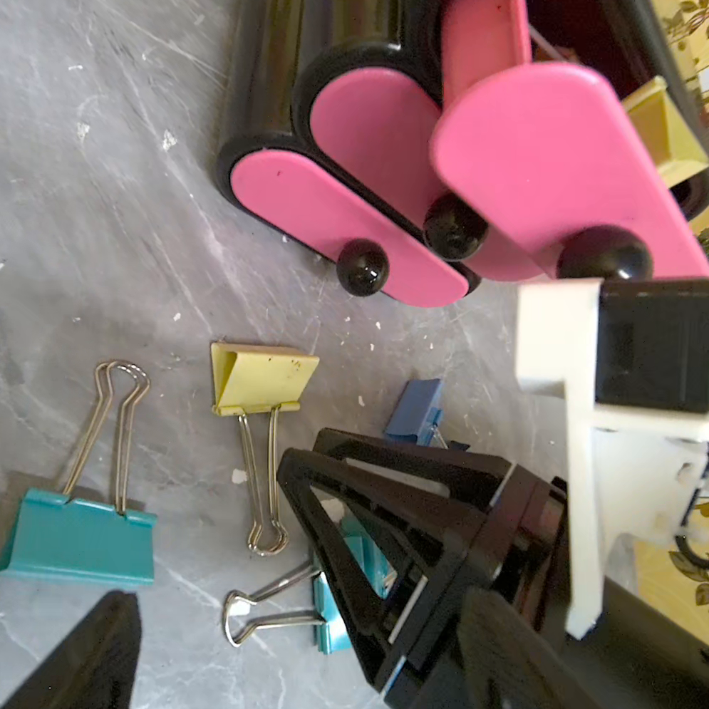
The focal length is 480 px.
Would the gripper still be short of the pale yellow binder clip at pixel (259, 374) after advancing 6 cm in the direction it points? Return a boolean.
true

Gripper needs to go left or right to reach the teal binder clip at pixel (83, 541)? Tell me briefly.
Left for the teal binder clip at pixel (83, 541).

Right or left: which way to slide the gripper toward the pale yellow binder clip at pixel (259, 374)? Answer in a sentence.
I'm going with left.

How far forward along the approach axis does the teal binder clip at pixel (83, 541) sit relative to the gripper's fingertips? A rough figure will do. Tell me briefly.
Approx. 6 cm.

